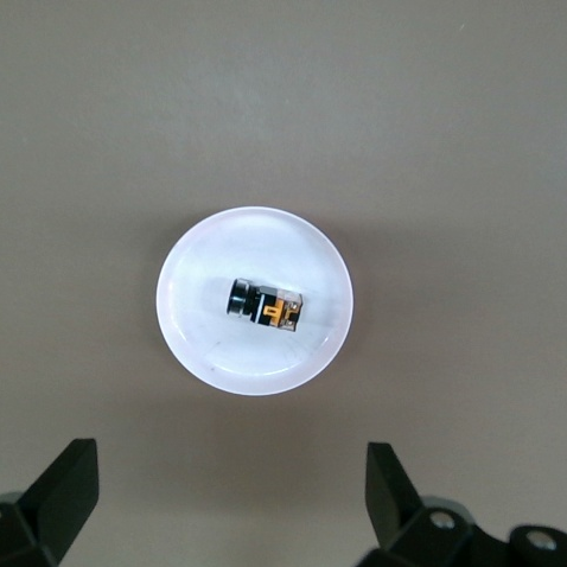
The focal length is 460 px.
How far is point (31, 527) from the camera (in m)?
0.112
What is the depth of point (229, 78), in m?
0.399
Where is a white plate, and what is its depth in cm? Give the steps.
Pixel: (265, 246)
Opposite edges: (157, 300), (352, 300)
Size in the image = 352 − 157 = 195 px
Real size ≈ 18.3 cm
Distance = focal length × real size / size in the image = 460 × 18.3 / 195 = 43.2 cm
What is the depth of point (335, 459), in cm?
48.7
